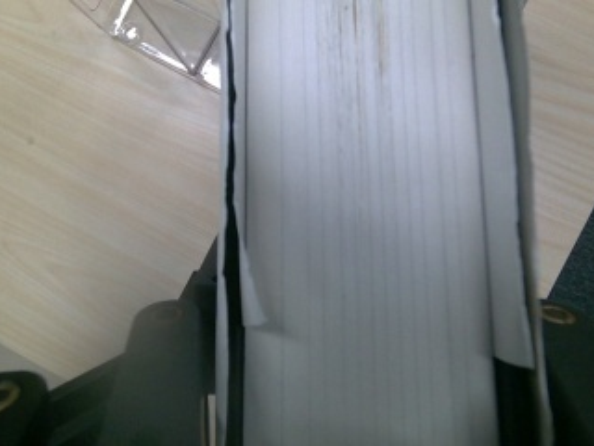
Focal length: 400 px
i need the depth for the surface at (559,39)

286 mm

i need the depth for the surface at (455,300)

68 mm

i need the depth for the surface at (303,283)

70 mm

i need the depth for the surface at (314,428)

68 mm

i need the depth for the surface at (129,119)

305 mm

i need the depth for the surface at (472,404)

67 mm

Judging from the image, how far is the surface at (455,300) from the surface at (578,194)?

278 mm

